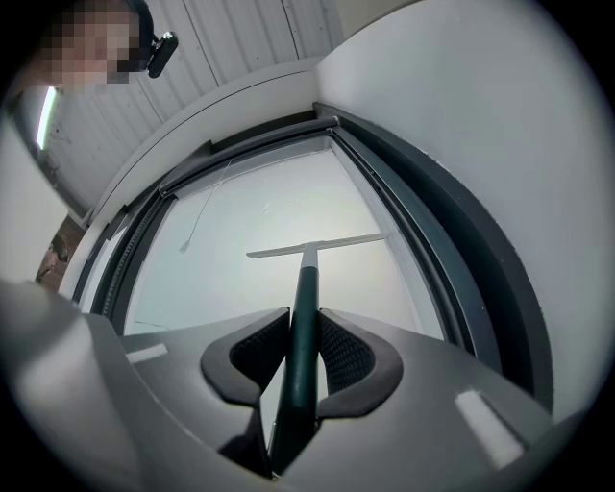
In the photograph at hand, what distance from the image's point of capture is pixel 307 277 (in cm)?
13.0

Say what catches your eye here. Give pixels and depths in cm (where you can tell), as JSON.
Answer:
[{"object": "dark green handle", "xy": [306, 318], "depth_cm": 10.5}, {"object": "blade", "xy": [318, 246]}]

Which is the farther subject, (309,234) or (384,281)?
(309,234)

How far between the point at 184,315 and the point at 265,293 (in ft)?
0.637

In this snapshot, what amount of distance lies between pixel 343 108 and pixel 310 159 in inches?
10.81

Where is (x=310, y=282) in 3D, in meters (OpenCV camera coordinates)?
(0.002, 0.037, 0.126)

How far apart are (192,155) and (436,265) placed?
124.2 cm

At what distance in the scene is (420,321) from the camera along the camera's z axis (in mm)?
154

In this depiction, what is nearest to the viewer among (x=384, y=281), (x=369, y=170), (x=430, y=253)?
(x=430, y=253)

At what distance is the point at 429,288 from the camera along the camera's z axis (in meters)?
0.137

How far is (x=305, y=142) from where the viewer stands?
455 mm

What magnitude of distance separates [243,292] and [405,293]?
263 mm

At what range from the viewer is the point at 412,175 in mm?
180

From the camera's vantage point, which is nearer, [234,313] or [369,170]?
[234,313]

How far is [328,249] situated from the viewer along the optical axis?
10.01 inches

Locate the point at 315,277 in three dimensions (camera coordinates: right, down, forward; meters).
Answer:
(0.007, 0.033, 0.132)

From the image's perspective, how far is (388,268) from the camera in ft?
0.696

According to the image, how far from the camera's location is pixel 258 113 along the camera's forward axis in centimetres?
84.5
